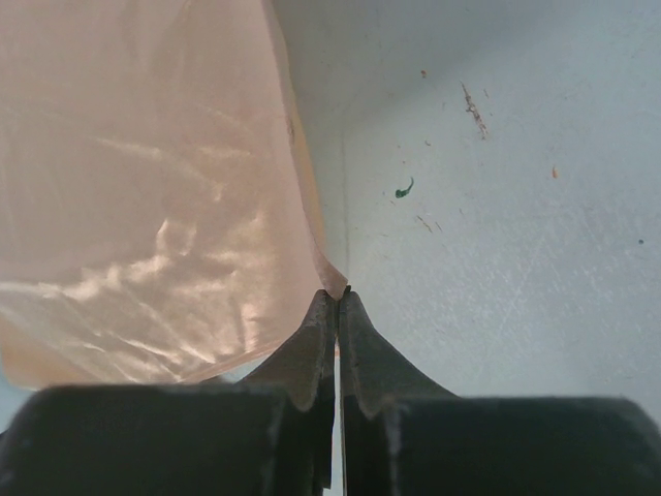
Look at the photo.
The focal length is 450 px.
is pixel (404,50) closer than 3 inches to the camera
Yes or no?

no

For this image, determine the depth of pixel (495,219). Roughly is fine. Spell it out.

eight inches

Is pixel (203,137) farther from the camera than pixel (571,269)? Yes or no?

yes

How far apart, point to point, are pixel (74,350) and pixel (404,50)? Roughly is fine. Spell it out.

sixteen inches

